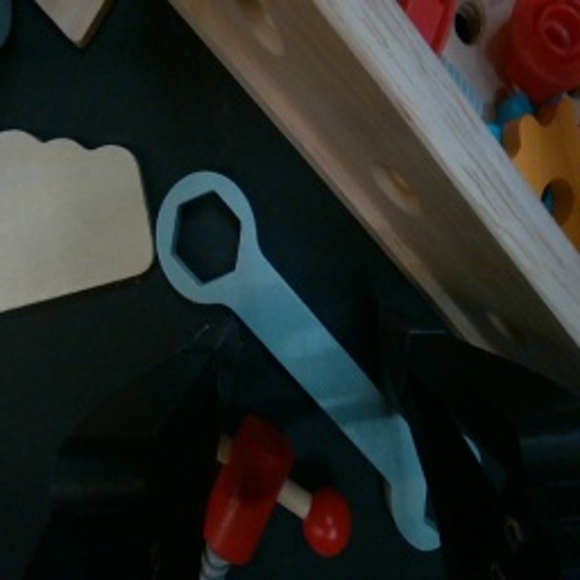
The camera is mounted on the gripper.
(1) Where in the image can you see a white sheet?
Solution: I can't answer that: there isn't a white sheet in the photo.
(2) Is a light-blue wrench visible?
Solution: Yes
(3) Looking at this photo, what's the depth of the surface at 306,87? [millimetres]
Solution: 101 mm
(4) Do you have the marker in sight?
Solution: No
